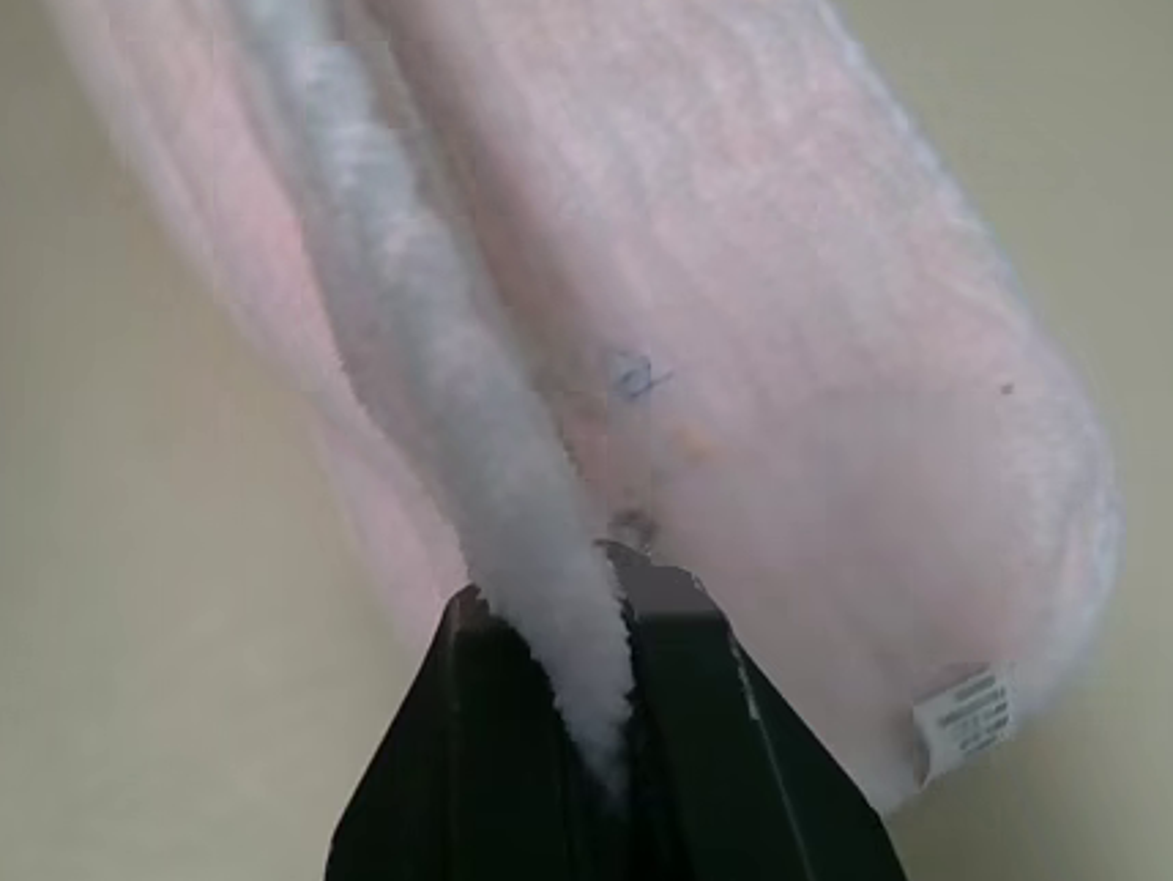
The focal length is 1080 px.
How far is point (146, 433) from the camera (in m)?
0.175
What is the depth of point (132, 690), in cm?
16.3
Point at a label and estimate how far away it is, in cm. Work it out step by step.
Location: (963, 718)
Edge pixels: (938, 692), (975, 753)
Span in pixels = √((975 − 938)² + (753 − 692)²) = 71 px
True span ≈ 1.1 cm
Distance = focal length × true span / span in pixels = 1080 × 1.1 / 71 = 16.7 cm
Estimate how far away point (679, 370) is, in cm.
17.8
